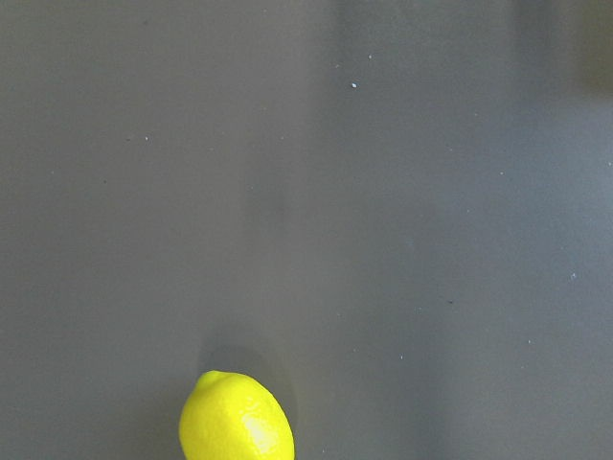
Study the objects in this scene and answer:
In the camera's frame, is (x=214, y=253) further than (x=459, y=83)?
Yes

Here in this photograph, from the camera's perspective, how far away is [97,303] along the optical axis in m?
0.35

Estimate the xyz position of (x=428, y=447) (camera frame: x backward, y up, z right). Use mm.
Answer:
(-302, -149, 83)

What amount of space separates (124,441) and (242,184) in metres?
0.22

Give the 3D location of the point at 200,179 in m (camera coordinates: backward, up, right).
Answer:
(-0.342, 0.038, -0.083)

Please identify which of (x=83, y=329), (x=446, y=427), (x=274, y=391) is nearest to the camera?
(x=446, y=427)

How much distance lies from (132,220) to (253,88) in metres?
0.14

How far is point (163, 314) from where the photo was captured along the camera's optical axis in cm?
34.3

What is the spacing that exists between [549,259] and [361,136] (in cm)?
15.1

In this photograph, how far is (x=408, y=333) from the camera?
1.009 ft

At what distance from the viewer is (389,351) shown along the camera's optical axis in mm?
309

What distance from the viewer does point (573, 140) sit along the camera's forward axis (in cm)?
29.3

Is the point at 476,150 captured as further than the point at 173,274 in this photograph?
No

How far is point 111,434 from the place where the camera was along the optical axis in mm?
347

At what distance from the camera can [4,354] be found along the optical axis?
0.37 m

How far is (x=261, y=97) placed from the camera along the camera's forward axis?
1.099 feet

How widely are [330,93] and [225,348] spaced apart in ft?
0.67

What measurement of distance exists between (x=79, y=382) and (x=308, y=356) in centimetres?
18.9

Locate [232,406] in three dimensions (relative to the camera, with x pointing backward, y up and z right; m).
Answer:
(-0.279, -0.112, -0.047)

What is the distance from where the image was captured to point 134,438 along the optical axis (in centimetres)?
34.4

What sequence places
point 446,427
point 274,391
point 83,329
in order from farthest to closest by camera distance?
1. point 83,329
2. point 274,391
3. point 446,427

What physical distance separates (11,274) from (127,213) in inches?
4.63

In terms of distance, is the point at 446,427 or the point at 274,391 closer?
the point at 446,427
